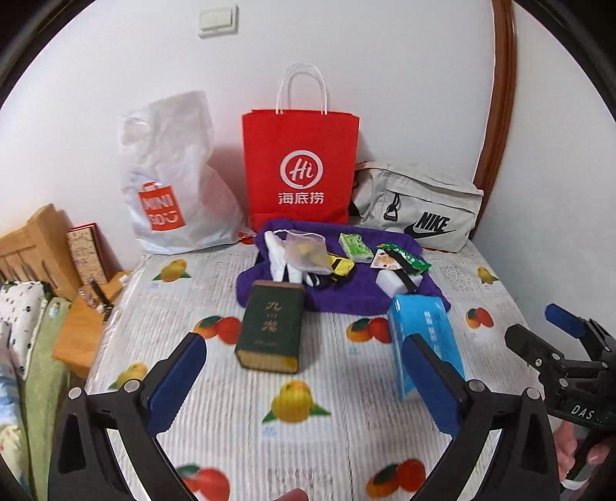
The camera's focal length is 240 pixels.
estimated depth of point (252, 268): 0.40 meters
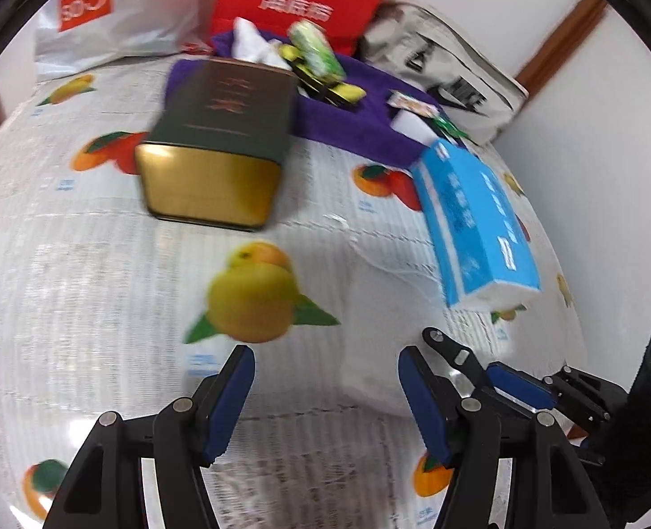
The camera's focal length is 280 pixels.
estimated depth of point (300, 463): 0.11 meters
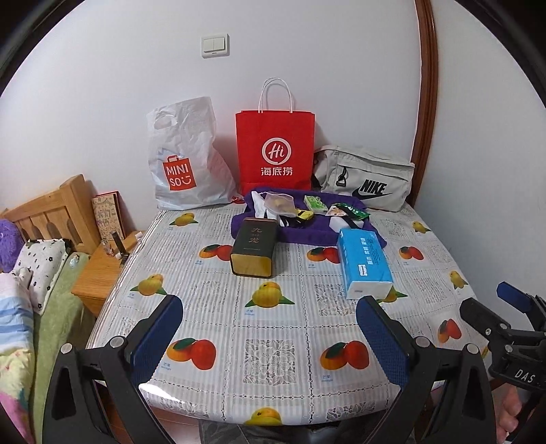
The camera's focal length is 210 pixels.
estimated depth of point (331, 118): 0.63 meters
